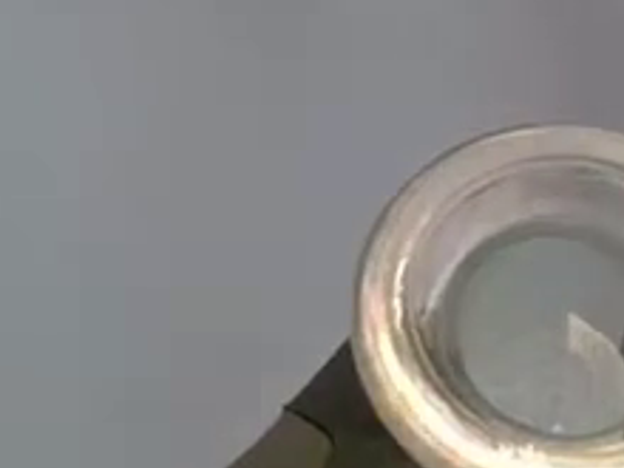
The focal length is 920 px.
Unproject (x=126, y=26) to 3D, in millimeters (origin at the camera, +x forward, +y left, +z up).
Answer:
(398, 76, 87)

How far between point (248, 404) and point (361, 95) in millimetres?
136

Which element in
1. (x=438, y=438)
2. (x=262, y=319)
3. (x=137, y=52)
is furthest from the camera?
(x=137, y=52)

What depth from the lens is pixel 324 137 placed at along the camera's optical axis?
0.368 metres

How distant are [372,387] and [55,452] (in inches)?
10.03

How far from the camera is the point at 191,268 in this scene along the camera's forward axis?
34.2 cm

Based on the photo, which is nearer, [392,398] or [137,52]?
[392,398]

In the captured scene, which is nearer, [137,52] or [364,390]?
[364,390]

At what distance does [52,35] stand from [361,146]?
5.41 inches

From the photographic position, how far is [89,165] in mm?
364

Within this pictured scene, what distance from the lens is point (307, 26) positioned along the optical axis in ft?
1.301

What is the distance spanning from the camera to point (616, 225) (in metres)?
0.081

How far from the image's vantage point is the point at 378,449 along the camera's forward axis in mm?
72

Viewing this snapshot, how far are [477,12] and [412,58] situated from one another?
40mm

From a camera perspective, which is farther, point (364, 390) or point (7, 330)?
point (7, 330)

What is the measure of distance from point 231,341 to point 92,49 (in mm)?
144

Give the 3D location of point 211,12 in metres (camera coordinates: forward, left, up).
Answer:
(0.401, 0.042, 0.095)

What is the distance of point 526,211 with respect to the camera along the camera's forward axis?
83mm

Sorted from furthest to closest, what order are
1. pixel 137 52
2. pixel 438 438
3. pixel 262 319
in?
pixel 137 52, pixel 262 319, pixel 438 438

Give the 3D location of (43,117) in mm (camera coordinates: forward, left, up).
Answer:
(375, 102, 46)

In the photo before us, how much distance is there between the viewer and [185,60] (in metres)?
0.389

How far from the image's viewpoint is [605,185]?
8.1 centimetres
